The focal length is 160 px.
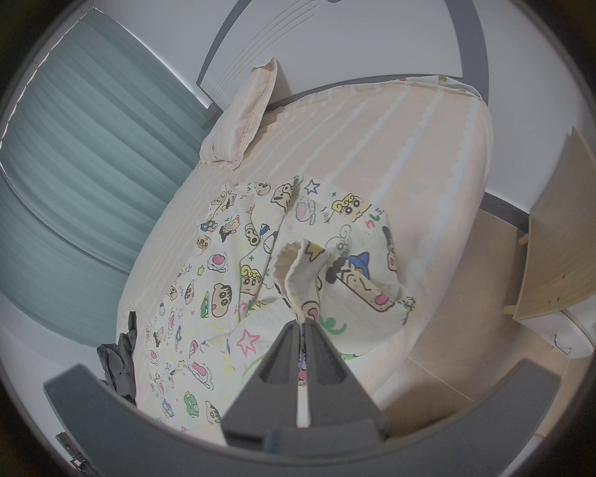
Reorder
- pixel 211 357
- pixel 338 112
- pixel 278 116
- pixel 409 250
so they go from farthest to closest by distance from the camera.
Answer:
pixel 278 116 → pixel 338 112 → pixel 211 357 → pixel 409 250

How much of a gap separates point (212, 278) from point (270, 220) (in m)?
0.142

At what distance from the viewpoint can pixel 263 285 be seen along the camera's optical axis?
0.200 meters

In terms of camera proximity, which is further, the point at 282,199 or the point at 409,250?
the point at 282,199

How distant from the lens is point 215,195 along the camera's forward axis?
0.444 m

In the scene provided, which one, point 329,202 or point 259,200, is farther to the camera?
point 259,200

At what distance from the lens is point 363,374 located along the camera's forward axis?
0.318 feet

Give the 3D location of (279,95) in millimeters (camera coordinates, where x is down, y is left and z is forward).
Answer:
(-615, 79, 547)

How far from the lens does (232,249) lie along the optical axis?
0.838 feet

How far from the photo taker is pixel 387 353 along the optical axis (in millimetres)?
100

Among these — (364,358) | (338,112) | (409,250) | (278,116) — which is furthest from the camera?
(278,116)

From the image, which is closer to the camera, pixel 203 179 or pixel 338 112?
pixel 338 112

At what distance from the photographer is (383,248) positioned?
132mm

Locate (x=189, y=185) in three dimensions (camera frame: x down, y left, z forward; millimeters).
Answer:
(-302, 617, 785)

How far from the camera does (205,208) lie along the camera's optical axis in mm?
443

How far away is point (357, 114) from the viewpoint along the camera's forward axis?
0.940 ft

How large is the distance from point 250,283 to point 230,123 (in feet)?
1.802

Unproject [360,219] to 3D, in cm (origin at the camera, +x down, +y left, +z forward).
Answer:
(-2.2, -7.1, 17.2)

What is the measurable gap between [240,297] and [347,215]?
170 millimetres

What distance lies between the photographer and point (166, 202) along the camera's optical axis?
1.227 metres

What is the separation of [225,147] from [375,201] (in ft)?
1.753

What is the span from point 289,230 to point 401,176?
0.165m

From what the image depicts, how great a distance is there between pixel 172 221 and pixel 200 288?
0.587 meters
